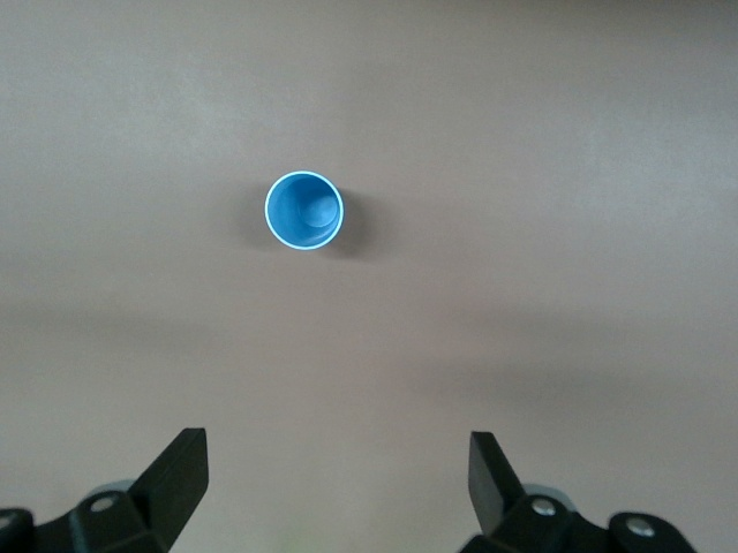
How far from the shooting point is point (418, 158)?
0.534 meters

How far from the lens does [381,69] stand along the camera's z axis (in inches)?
20.29

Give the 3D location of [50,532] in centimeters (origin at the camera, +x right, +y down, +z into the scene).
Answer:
(-7.5, 5.9, 10.3)

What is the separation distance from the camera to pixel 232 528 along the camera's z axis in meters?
0.632

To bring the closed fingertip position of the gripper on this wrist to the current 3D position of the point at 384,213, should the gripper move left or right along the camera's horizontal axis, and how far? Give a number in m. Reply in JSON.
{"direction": "right", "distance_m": 0.026}

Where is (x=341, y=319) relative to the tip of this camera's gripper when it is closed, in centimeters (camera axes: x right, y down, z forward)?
(-2.8, -0.7, 40.8)

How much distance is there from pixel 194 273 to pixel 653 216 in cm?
57.3

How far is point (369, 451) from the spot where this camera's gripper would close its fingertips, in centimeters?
47.5

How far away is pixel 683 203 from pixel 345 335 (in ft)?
1.463

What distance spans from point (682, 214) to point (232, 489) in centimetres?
68.9

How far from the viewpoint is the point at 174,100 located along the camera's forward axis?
525 millimetres

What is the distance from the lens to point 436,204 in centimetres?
54.3

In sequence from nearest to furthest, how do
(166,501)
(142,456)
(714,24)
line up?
1. (166,501)
2. (714,24)
3. (142,456)

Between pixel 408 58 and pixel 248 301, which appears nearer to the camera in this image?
pixel 408 58

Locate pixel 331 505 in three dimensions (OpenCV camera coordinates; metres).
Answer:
(-0.057, 0.318, 0.621)

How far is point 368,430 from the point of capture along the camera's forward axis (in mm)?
599

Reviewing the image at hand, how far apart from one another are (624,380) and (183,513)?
594 millimetres

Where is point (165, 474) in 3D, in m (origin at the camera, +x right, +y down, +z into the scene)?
(-0.056, 0.053, 0.120)

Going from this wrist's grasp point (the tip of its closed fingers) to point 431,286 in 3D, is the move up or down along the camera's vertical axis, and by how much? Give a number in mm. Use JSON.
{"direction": "up", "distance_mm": 50}

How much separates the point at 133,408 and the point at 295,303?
0.886 feet

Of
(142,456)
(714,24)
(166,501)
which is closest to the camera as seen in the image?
(166,501)

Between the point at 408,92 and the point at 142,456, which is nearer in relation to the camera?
the point at 408,92

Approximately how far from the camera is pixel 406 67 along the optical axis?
0.514m

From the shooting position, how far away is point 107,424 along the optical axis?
0.604m

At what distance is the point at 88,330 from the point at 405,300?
16.38 inches

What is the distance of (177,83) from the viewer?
1.712 ft

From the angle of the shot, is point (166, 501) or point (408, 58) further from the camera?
point (408, 58)
